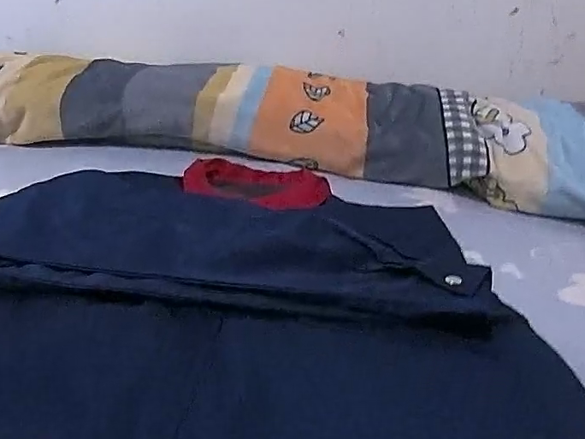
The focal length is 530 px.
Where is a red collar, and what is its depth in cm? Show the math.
Position in the image: (211, 174)
Edges: (183, 175), (330, 194)
Apparent span = sqrt((330 - 183)^2 + (194 - 175)^2) = 148 px
Actual span: about 18.0 cm
Distance = focal length * actual span / apparent span = 530 * 18.0 / 148 = 64.5 cm
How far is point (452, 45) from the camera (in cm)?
113.3
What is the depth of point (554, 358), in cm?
35.2
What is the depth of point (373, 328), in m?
0.376
